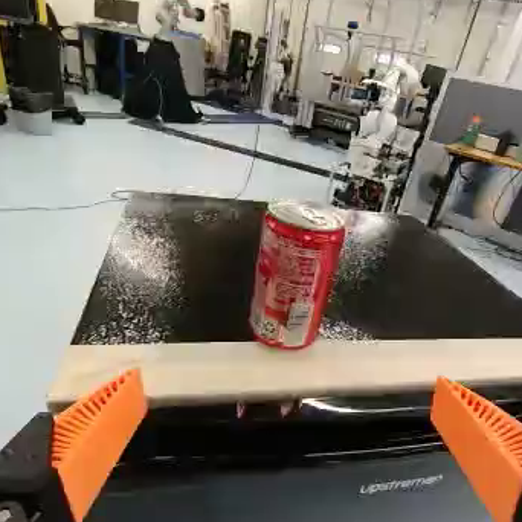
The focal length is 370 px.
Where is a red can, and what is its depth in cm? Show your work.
Location: (298, 278)
Endpoints: (254, 266), (331, 285)
Size in pixels = sqrt((331 - 254)**2 + (285 - 266)**2) = 79 px
Physical size ~ 5.6 cm
Depth = focal length * physical size / size in pixels = 370 * 5.6 / 79 = 26.2 cm
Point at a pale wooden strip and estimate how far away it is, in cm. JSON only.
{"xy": [417, 364], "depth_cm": 30.1}
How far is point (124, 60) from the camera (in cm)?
551.8
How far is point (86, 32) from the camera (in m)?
5.725
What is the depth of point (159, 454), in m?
0.218
